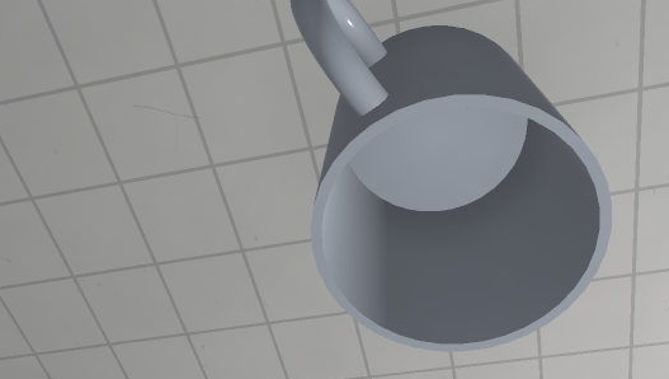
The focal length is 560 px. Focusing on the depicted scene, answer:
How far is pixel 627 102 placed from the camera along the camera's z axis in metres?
0.217

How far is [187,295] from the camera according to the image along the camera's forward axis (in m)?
0.276

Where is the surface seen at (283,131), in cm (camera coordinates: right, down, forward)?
(-2.1, -2.4, 23.4)

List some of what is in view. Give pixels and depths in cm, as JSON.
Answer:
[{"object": "mug", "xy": [446, 183], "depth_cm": 23.4}]

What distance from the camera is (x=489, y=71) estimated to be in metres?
0.153

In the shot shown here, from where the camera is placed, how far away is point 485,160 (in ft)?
0.749

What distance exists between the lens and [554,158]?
18.4 cm

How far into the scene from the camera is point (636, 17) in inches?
8.02

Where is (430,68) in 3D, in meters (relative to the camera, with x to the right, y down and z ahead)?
(0.027, -0.034, 0.158)

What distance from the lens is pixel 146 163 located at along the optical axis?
24.5 centimetres

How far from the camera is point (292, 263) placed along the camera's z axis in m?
0.263
